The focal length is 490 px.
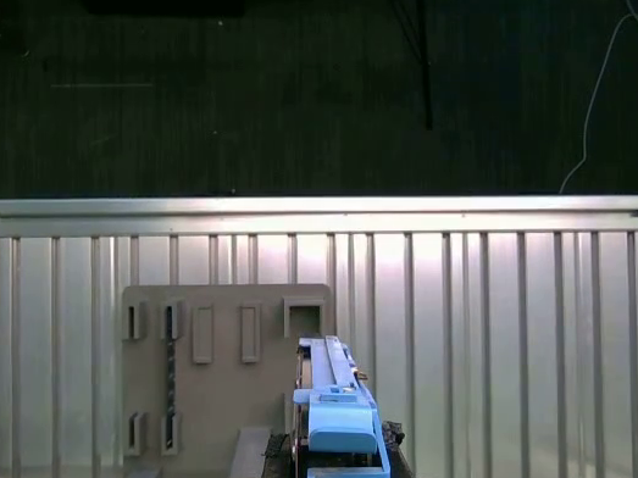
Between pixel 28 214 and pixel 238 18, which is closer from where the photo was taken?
pixel 28 214

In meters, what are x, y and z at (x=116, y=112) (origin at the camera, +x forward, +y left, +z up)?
(1.282, 0.543, 0.338)

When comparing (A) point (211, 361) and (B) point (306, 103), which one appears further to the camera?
(B) point (306, 103)

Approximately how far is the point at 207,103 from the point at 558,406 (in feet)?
3.639

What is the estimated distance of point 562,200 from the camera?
1.683ft

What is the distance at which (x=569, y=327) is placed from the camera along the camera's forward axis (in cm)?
50.8

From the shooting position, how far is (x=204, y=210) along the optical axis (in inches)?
19.07

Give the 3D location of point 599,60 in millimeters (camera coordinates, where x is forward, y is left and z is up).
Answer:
(1414, -802, 511)

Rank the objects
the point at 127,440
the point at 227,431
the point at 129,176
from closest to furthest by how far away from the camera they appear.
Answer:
the point at 127,440
the point at 227,431
the point at 129,176

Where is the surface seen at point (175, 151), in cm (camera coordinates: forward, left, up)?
(128.8, 38.5, 23.3)

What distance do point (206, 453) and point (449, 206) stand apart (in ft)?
1.142

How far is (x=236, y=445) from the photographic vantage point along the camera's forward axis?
46.8cm

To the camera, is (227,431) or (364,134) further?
(364,134)

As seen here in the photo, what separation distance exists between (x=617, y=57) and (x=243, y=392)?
1490 millimetres

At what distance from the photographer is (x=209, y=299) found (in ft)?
1.554

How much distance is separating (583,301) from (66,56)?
1.347 m

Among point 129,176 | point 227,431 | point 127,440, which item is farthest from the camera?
point 129,176

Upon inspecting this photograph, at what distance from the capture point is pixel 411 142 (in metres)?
1.342

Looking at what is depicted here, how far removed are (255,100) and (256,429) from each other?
3.342 feet

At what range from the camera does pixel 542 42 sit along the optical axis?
140.1 cm

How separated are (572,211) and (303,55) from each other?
0.990m

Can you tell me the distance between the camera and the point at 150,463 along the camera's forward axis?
0.457m

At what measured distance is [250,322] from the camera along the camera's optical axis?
0.470 m
